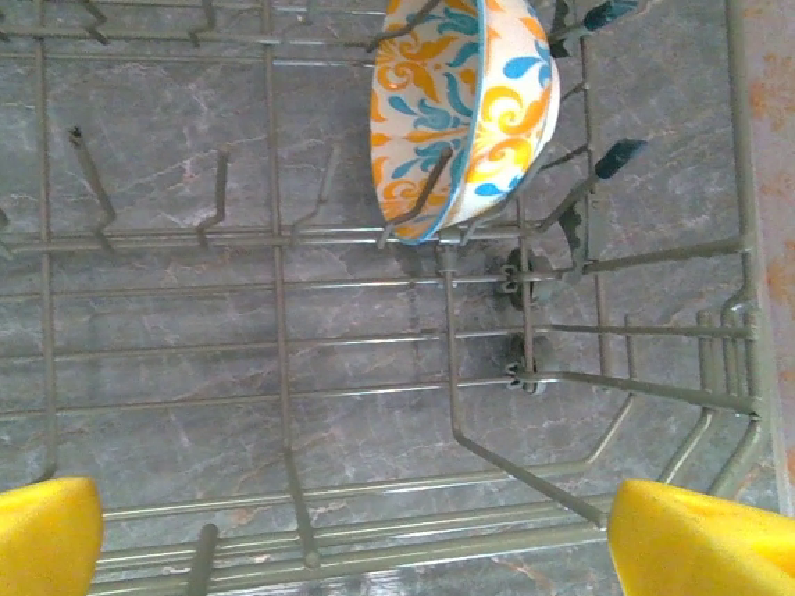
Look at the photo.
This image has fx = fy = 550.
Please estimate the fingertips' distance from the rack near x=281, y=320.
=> 216 mm.
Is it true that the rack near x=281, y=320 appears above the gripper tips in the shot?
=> Yes.
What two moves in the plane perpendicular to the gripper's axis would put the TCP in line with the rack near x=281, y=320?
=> 42 mm to the left / 70 mm down.
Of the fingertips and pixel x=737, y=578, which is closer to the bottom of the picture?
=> Pixel x=737, y=578.
